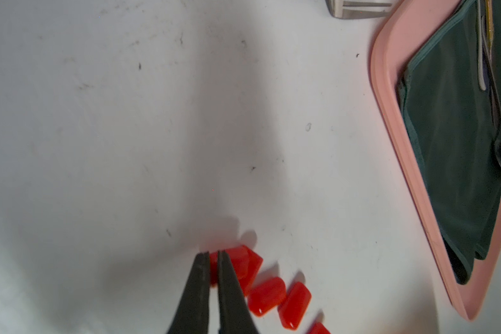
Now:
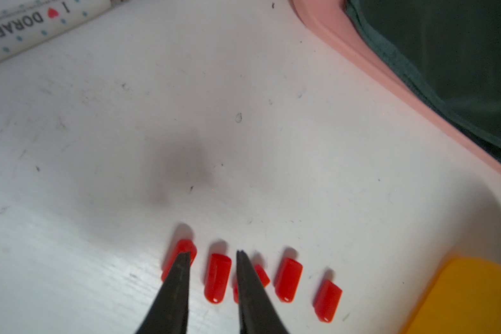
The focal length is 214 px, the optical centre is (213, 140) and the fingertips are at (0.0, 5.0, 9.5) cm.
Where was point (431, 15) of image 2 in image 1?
[439, 127]
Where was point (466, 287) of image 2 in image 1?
out of view
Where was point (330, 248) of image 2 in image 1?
[329, 289]
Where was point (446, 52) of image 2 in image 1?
[440, 160]
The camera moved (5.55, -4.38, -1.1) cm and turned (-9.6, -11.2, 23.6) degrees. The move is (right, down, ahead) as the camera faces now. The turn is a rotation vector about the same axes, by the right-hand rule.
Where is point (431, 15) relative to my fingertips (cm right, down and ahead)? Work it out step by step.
Match in image 1: (439, 127)
Lens distortion: small
Without the rotation = (439, 127) rotated by (9.6, 11.2, -23.6) degrees = (531, -54)
Shift in x = 531 - 431 = 100 px
Pixels from centre = 531 - 213 = 318 px
Depth = (focal length · move right - pixels from centre · move ahead) / shift = (214 · 5.55 - 318 · (-1.1)) / 100 = (1187.7 - (-349.8)) / 100 = 1537.5 / 100 = 15.4 cm
Right of the camera ≈ 15.7 cm
Down from the camera ≈ -8.4 cm
From the fingertips = (right, down, depth) - fingertips = (15.7, -8.4, 15.4) - (0.0, 5.0, 9.5) = (15.7, -13.4, 5.9) cm
Would closing now pinch that exact spot? no
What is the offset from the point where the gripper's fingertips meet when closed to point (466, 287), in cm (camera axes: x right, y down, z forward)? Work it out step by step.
Match in image 1: out of view, so can't triangulate
Depth ≈ 17.0 cm
Right of the camera ≈ 20.2 cm
Down from the camera ≈ 11.0 cm
From the fingertips = (right, down, depth) - fingertips = (20.2, 11.0, 17.0) - (0.0, 5.0, 9.5) = (20.2, 6.0, 7.5) cm
Would closing now pinch that exact spot? no
